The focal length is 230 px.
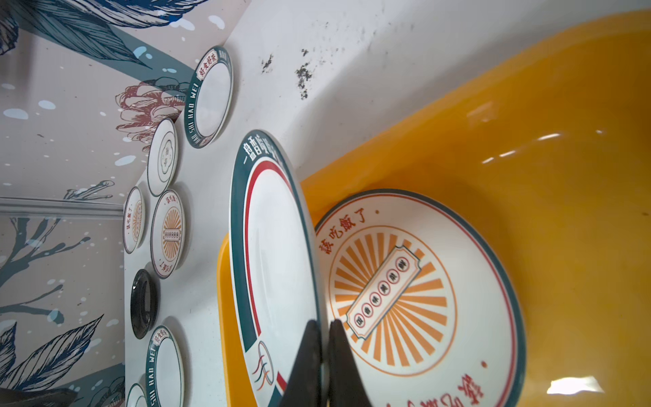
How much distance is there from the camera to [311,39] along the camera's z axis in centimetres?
29.9

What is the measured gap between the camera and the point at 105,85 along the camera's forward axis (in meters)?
0.470

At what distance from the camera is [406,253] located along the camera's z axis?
0.188m

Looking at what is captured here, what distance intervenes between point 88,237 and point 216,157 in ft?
2.238

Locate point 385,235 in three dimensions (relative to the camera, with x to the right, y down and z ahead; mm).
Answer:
(53, 29, 200)

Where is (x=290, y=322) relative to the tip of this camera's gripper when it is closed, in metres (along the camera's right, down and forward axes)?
(-0.021, 0.024, 0.054)

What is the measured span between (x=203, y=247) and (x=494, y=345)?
1.427ft

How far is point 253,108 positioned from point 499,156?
331mm

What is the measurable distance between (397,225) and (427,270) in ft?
0.128

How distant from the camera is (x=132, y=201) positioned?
69.8 cm

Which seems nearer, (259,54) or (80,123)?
(259,54)

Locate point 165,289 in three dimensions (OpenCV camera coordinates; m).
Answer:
(-0.362, 0.190, 0.518)

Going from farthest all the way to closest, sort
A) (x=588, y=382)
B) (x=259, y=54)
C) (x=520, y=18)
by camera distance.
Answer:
1. (x=259, y=54)
2. (x=520, y=18)
3. (x=588, y=382)

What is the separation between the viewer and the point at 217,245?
0.396 m

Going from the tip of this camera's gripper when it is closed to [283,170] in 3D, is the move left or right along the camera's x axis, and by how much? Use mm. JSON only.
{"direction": "left", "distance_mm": 20}

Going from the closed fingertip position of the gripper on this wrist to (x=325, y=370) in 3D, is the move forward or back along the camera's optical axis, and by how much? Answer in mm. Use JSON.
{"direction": "back", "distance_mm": 20}

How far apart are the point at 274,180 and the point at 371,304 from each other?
0.434 feet

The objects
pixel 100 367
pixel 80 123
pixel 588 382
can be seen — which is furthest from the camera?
pixel 100 367

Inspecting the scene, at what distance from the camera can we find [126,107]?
52.2cm

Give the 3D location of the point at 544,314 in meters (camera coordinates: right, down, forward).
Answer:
(0.140, 0.068, 0.145)

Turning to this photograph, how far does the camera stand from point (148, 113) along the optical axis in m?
0.548

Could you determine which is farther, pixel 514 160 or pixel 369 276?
pixel 369 276

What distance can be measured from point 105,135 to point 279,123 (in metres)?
0.541

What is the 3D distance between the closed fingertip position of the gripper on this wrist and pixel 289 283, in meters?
0.058

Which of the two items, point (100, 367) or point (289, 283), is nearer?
point (289, 283)

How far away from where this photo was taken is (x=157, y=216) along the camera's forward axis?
54.8cm

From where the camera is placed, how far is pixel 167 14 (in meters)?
0.399
